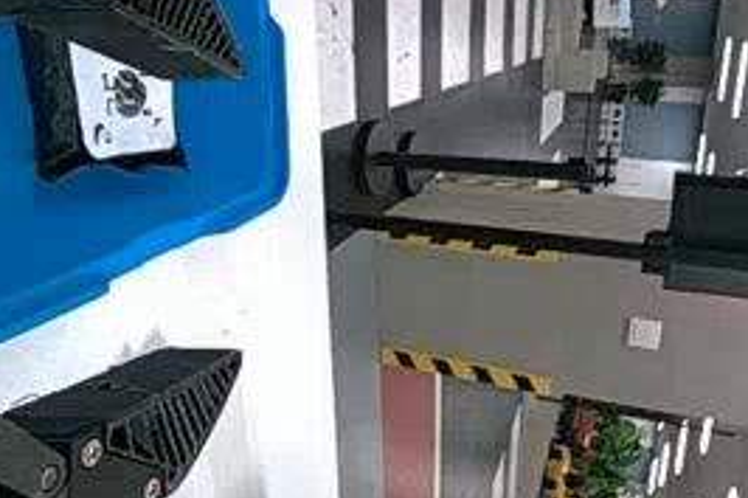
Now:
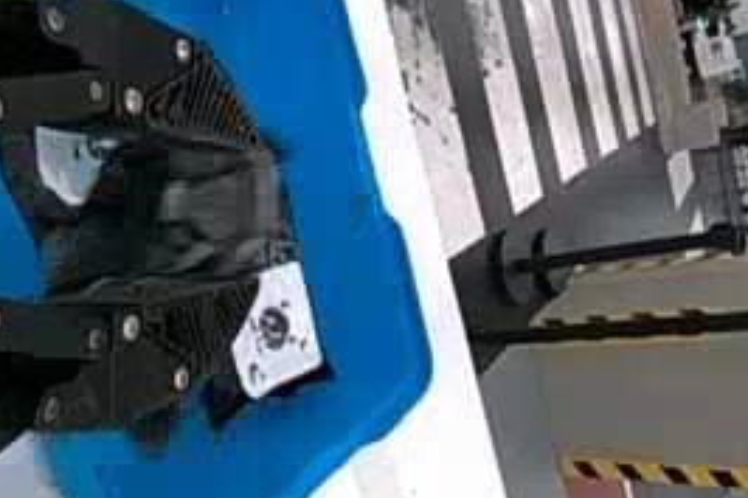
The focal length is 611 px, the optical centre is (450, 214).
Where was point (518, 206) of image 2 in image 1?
[394, 100]
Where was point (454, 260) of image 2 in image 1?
[321, 133]
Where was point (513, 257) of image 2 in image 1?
[378, 148]
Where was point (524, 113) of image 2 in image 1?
[420, 8]
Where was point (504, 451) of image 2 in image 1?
[332, 330]
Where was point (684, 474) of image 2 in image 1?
[489, 374]
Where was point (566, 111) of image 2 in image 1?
[461, 17]
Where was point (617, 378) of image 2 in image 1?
[451, 282]
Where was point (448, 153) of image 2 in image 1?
[336, 27]
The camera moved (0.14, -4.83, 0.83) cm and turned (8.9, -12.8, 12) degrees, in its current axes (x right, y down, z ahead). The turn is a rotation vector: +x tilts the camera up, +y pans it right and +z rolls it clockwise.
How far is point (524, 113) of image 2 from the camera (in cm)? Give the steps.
Match in image 1: (420, 8)
Lens distortion: small
Corrected for the turn = (420, 8) rotated by (-8.9, 12.8, -12) degrees = (524, 104)
Disparity in y = 104 - 113 = -9 px, too small to triangulate
Depth ≈ 302.0 cm
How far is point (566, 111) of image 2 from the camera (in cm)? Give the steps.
Match in image 1: (461, 17)
Lens distortion: small
Corrected for the turn = (461, 17) rotated by (-8.9, 12.8, -12) degrees = (565, 102)
Disparity in y = 102 - 111 = -9 px, too small to triangulate
Depth ≈ 366.1 cm
